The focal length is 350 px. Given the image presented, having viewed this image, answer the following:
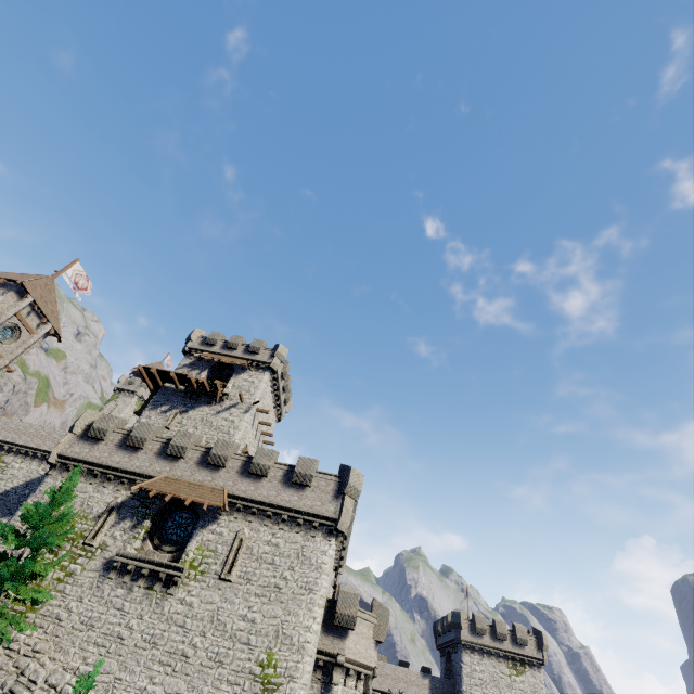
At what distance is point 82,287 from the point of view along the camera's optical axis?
41.4 metres

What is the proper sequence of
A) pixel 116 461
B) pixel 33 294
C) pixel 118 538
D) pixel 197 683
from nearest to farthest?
1. pixel 197 683
2. pixel 118 538
3. pixel 116 461
4. pixel 33 294

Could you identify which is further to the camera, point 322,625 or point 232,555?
point 322,625

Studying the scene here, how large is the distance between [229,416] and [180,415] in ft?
15.0

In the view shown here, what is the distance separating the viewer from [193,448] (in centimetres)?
2452

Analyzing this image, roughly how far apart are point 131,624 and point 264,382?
21653mm

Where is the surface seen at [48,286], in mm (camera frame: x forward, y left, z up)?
(36094, 31074, 6260)

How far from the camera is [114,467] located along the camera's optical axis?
23250 millimetres

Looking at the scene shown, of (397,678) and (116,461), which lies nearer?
(116,461)

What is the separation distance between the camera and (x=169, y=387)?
35312 millimetres

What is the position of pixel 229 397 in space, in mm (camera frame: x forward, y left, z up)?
(34844, 11814, -5063)

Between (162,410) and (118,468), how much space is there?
10.7m

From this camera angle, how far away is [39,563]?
18312 millimetres

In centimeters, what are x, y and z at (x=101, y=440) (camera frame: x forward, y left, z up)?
(2458, 1740, -664)

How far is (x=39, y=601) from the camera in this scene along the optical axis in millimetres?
16984

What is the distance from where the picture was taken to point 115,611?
18.3 metres

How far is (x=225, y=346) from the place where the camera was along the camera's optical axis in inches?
1544

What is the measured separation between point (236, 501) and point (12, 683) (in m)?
11.8

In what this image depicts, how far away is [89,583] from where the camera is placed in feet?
62.5

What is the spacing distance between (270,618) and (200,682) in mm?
3850

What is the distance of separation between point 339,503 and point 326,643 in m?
8.06

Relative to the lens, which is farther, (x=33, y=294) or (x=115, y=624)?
(x=33, y=294)

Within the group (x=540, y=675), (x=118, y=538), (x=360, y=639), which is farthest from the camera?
(x=540, y=675)
